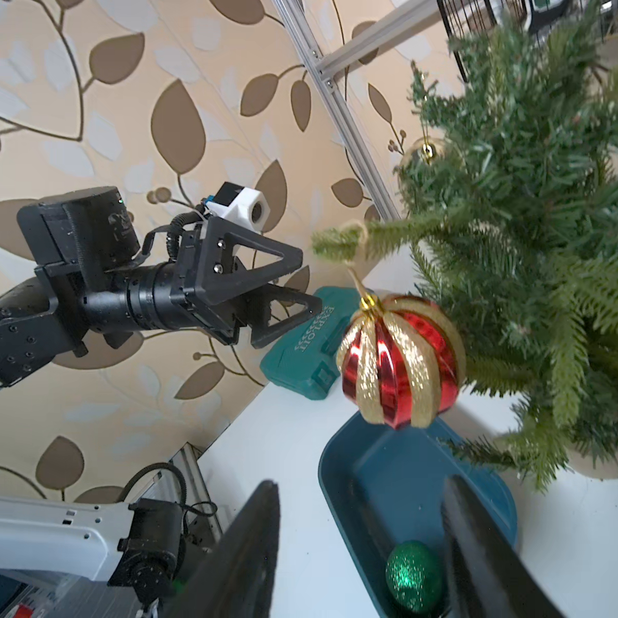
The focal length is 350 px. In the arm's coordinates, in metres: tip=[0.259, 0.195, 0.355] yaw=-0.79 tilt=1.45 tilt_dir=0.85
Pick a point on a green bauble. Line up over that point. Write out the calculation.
Green bauble: pixel (415, 580)
Spot straight below the gripper: below the image
Error right in the image ~ -0.098 m
Error up in the image ~ 0.093 m
Image right, in the arm's axes = (cos(yaw), sin(yaw)) = (cos(-0.79), sin(-0.79)) = (0.704, -0.710)
Image up, in the arm's axes = (-sin(yaw), cos(yaw)) = (0.710, 0.704)
Move = error right * image right + error up * image up = -0.098 * (0.704, -0.710) + 0.093 * (0.710, 0.704) = (-0.003, 0.135) m
Target = tip + move = (0.259, 0.195) + (-0.003, 0.135) = (0.256, 0.330) m
Distance to move = sqrt((-0.003)**2 + 0.135**2) = 0.135 m
Lined up already (within 0.02 m)? 0.135 >= 0.02, so no
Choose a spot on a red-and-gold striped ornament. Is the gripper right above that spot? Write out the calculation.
Red-and-gold striped ornament: pixel (401, 350)
Spot straight below the gripper: below the image
Error right in the image ~ 0.010 m
Error up in the image ~ 0.088 m
Image right, in the arm's axes = (cos(yaw), sin(yaw)) = (cos(-0.79), sin(-0.79)) = (0.704, -0.710)
Image up, in the arm's axes = (-sin(yaw), cos(yaw)) = (0.710, 0.704)
Move = error right * image right + error up * image up = 0.010 * (0.704, -0.710) + 0.088 * (0.710, 0.704) = (0.070, 0.055) m
Target = tip + move = (0.259, 0.195) + (0.070, 0.055) = (0.329, 0.250) m
Distance to move = sqrt(0.070**2 + 0.055**2) = 0.089 m
Lined up (within 0.02 m)? 0.089 >= 0.02, so no
